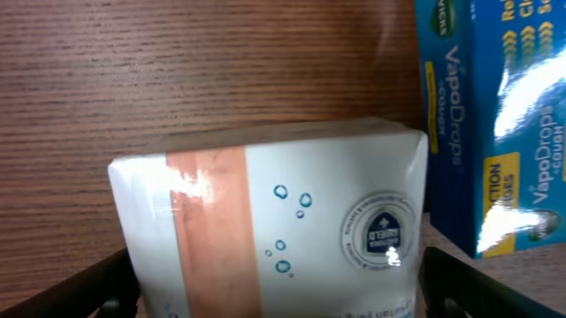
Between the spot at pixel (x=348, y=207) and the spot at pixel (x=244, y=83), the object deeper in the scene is the spot at pixel (x=244, y=83).
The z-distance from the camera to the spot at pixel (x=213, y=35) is 102 mm.
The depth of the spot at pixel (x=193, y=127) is 109 mm.
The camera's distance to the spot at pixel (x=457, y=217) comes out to 96 mm.
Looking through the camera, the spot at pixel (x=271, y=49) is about 104 mm away.
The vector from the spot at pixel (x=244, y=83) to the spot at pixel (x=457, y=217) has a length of 88 mm.
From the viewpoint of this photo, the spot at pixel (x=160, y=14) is 100 mm away.
